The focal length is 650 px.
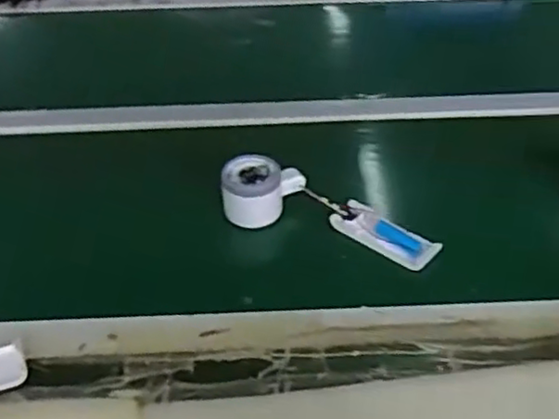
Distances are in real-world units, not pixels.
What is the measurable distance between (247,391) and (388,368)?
115 mm

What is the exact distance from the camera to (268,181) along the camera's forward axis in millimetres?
633

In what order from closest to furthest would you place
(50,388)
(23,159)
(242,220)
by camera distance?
1. (50,388)
2. (242,220)
3. (23,159)

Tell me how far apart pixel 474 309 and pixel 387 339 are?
3.28 inches

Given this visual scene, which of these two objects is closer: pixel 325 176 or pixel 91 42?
pixel 325 176

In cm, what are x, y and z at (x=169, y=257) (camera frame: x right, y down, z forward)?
(-14.4, 6.2, 84.4)

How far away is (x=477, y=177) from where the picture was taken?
0.869m

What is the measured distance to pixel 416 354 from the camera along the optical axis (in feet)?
1.709

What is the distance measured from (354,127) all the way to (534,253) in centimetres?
28.8

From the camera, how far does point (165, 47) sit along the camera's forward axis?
1315 millimetres

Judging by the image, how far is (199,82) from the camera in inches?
54.35

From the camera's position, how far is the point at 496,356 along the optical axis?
527 mm

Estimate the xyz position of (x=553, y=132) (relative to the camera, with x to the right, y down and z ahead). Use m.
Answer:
(0.349, -0.098, 0.837)

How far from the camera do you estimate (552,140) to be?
0.836 metres

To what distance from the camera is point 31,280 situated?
2.410ft

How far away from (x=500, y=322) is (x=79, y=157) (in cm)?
51.4

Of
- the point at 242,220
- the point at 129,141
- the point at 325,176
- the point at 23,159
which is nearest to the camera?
the point at 242,220

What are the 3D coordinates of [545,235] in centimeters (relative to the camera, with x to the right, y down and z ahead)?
(33.6, 3.4, 82.6)

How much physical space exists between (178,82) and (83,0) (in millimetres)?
324

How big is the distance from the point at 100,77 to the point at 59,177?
1.979 ft

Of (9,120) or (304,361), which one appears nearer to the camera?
(304,361)

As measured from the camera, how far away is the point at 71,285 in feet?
2.514

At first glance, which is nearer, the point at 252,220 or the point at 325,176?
the point at 252,220
